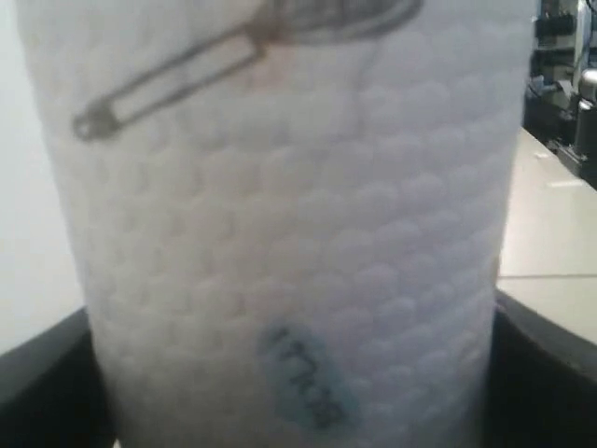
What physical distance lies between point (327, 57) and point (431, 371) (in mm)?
50

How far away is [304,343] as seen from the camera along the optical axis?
0.06 meters

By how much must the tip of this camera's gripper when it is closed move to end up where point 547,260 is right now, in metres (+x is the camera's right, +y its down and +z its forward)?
(0.309, 0.040, 0.456)

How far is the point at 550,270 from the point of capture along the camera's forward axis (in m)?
0.56

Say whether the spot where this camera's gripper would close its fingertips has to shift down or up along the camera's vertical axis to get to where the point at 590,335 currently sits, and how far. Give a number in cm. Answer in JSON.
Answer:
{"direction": "down", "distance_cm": 9.5}

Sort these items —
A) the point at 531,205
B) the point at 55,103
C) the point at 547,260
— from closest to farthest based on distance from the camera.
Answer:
the point at 55,103, the point at 547,260, the point at 531,205

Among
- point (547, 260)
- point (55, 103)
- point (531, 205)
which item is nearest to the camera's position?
point (55, 103)

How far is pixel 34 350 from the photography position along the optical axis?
7.3 centimetres

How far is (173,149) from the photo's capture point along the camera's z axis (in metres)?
0.06

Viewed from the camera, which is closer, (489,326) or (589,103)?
(489,326)

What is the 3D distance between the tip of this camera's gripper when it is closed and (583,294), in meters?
0.50

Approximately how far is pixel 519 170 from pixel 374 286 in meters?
0.90

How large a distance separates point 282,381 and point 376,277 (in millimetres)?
20

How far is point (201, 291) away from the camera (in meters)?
0.06

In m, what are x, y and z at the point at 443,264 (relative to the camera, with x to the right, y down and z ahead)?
(0.021, 0.009, 0.066)

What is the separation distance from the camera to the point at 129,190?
0.197 ft

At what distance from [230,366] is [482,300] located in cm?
4.1

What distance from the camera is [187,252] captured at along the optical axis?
61 mm

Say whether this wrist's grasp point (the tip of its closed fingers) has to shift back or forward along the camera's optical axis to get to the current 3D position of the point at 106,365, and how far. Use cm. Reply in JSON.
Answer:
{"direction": "back", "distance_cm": 4.3}

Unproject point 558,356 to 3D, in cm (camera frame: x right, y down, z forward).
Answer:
(3.8, 2.2, 6.8)

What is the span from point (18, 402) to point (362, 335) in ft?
0.16

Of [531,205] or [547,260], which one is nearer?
[547,260]

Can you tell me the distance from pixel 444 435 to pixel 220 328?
0.03 metres

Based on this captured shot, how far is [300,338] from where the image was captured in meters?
0.06

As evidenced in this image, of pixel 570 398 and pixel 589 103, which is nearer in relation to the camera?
pixel 570 398

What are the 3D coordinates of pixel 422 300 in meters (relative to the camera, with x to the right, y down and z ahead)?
(0.018, 0.014, 0.066)

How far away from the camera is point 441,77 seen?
0.06 metres
